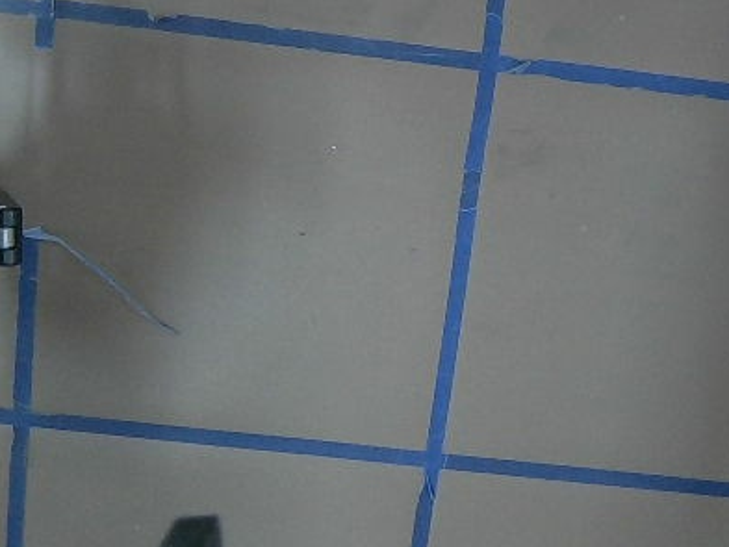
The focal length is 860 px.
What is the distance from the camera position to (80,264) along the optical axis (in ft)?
1.667

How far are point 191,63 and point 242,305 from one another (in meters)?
0.141

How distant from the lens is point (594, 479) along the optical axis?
53.1 centimetres

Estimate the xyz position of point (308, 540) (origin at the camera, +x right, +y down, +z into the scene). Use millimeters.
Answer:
(-34, 164, 544)

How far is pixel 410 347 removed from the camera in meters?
0.515

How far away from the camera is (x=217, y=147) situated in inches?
19.32

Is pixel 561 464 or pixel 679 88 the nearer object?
pixel 679 88

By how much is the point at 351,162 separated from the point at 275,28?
0.085 metres

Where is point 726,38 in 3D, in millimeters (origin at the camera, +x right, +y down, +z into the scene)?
(204, -133, 469)

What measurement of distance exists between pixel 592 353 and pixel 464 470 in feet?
0.346

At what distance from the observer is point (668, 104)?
47.9 cm

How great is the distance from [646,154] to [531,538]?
24.6cm

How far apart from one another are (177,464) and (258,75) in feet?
0.779

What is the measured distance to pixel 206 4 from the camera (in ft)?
1.551

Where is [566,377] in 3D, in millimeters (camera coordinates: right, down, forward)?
(121, 62, 517)

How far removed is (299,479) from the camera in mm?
535

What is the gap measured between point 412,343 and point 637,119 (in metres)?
0.184

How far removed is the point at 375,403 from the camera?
0.523m

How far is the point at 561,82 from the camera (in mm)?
477

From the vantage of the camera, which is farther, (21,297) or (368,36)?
(21,297)

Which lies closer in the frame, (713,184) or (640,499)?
(713,184)
